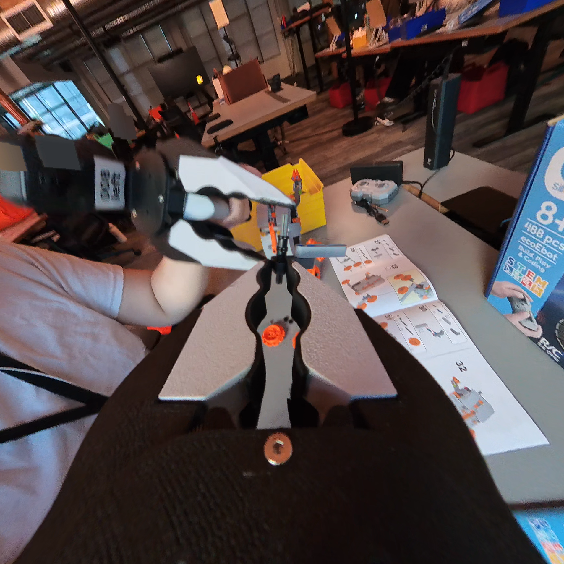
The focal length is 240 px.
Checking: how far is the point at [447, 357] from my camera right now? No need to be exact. around 30 centimeters
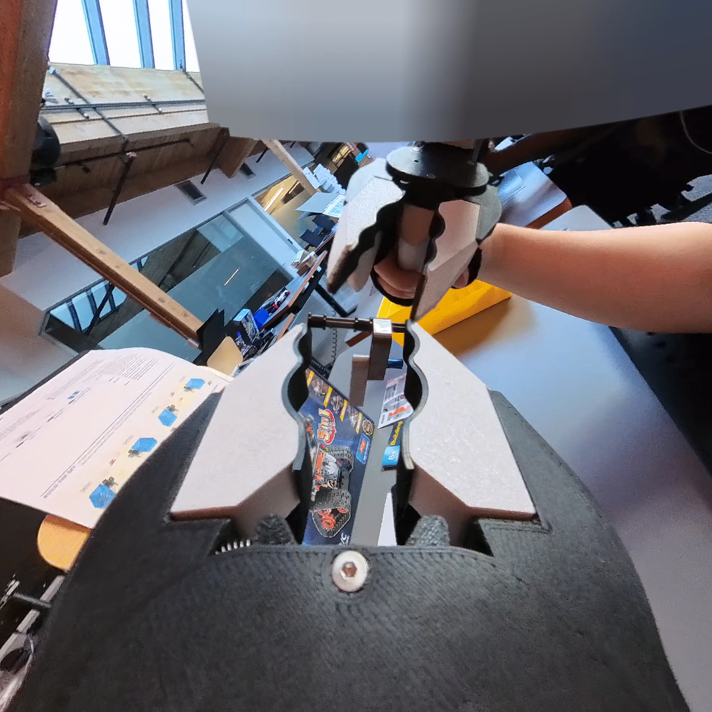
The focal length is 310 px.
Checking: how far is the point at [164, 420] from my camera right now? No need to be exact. around 51 centimeters
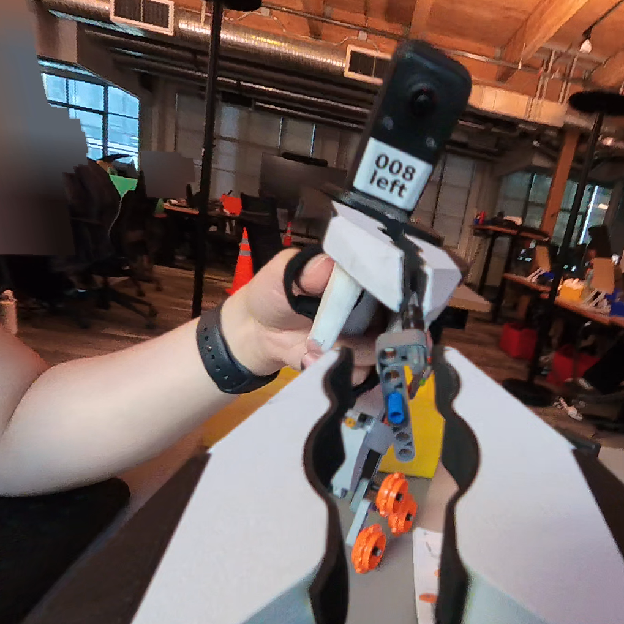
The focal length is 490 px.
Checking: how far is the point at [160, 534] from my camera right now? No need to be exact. around 8 centimeters
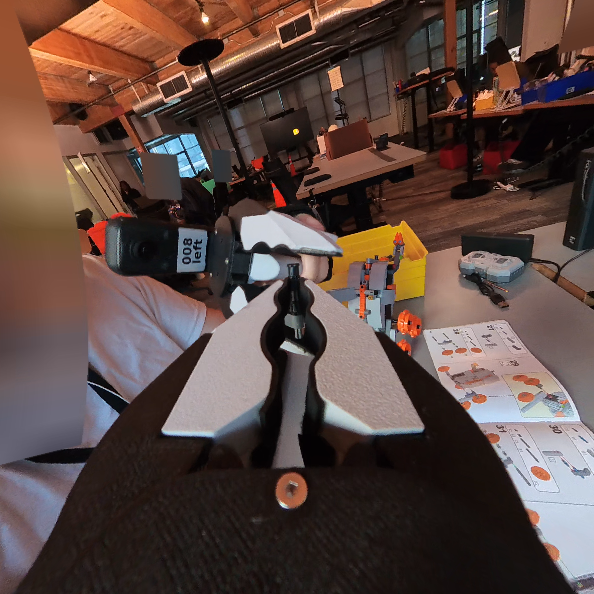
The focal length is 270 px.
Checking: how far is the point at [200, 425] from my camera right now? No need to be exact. around 6 centimeters
